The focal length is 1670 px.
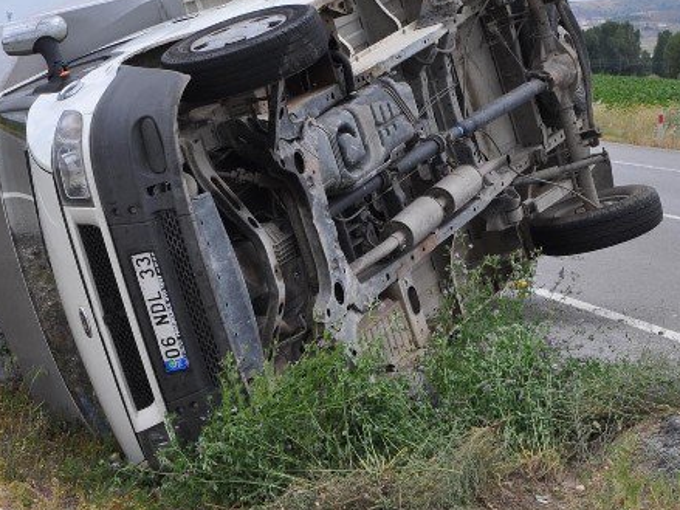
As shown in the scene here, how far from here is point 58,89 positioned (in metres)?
6.80

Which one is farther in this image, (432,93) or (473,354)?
(432,93)

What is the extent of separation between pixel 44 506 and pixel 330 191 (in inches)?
71.1

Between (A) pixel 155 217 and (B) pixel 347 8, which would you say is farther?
(B) pixel 347 8

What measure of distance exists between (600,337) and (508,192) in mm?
903

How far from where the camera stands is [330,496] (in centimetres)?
630

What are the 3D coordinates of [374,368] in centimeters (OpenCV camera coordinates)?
(14, 45, 669)

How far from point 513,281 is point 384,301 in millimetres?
689

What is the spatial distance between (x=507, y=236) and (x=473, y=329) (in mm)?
2039

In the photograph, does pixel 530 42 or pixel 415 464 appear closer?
pixel 415 464

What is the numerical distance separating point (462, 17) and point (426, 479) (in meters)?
3.21

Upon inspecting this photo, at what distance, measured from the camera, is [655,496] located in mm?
5714

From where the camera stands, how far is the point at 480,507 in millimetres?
6214

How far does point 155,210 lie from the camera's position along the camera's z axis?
6.32 meters

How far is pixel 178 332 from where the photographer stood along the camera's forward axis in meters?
6.41

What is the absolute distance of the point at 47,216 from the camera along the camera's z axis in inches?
257

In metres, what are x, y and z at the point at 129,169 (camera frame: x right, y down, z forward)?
(-0.79, -0.32, 6.29)

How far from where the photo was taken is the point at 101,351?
21.5 ft

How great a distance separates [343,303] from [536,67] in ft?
9.31

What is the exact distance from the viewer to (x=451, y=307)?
7873 millimetres

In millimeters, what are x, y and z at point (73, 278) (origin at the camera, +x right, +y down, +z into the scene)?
(-1038, 90, 6513)
